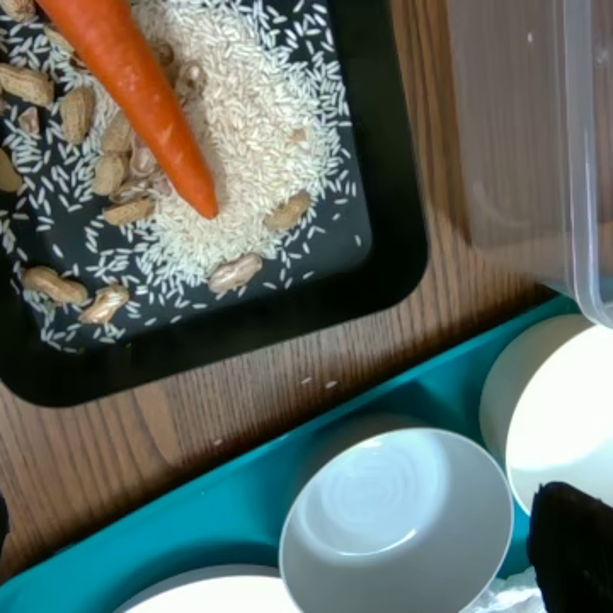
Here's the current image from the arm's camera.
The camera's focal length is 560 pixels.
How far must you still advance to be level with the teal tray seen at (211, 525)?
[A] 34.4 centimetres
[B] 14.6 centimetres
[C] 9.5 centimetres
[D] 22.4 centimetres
[B] 14.6 centimetres
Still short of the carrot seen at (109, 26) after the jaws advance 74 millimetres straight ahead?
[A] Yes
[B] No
[A] Yes
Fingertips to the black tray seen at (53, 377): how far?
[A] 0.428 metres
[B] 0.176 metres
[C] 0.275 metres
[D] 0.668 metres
[B] 0.176 metres
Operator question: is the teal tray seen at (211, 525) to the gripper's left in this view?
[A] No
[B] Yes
[B] Yes
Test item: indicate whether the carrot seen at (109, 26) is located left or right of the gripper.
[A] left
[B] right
[A] left
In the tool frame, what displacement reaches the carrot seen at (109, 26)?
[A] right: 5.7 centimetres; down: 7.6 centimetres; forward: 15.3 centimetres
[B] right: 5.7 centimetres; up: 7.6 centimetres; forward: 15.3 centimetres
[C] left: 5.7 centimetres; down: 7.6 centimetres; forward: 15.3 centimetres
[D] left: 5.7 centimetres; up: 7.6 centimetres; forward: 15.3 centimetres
[D] left: 5.7 centimetres; up: 7.6 centimetres; forward: 15.3 centimetres
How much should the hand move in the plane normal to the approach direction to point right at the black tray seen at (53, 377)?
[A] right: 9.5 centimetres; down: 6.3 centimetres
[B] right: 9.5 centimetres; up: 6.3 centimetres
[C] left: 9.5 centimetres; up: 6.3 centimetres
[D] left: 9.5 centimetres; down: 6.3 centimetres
[D] left: 9.5 centimetres; down: 6.3 centimetres
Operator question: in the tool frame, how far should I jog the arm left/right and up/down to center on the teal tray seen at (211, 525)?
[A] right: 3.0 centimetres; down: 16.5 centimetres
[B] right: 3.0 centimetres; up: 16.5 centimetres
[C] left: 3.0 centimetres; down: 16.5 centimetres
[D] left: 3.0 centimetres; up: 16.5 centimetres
[C] left: 3.0 centimetres; down: 16.5 centimetres
